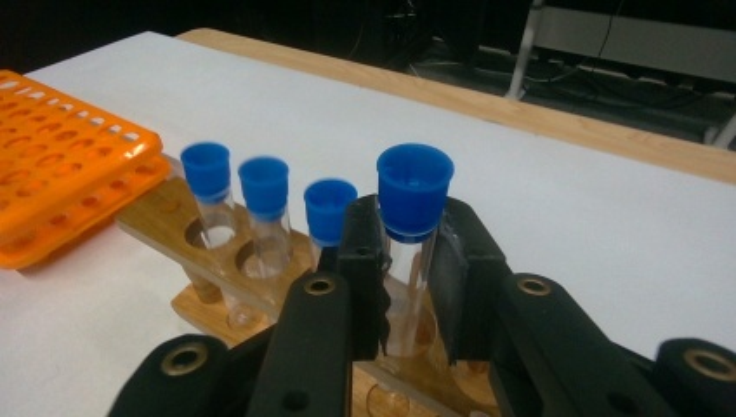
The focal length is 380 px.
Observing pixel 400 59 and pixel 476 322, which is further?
pixel 400 59

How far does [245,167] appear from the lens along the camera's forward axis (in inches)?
4.97

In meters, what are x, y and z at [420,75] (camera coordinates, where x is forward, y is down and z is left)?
(1.871, -0.665, -0.272)

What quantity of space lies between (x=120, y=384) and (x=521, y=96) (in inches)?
70.05

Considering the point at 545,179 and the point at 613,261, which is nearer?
the point at 613,261

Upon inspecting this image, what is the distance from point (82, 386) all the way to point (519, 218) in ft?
0.956

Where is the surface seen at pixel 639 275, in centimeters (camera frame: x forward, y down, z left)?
(24.3, 4.3, -17.8)

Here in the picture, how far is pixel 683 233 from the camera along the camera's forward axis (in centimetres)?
26.8

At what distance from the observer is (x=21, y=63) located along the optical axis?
0.953 metres

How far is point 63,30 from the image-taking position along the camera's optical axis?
1.016 m

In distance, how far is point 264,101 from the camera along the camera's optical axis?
0.418 m

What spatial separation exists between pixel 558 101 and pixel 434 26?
0.803 metres

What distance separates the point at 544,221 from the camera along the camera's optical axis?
27.8 cm

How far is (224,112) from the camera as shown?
403mm

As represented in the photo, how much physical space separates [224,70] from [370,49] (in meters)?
1.210

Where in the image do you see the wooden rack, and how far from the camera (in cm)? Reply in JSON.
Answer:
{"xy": [176, 219], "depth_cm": 16.4}

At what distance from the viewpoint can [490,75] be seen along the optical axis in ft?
6.100

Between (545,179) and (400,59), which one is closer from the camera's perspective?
(545,179)
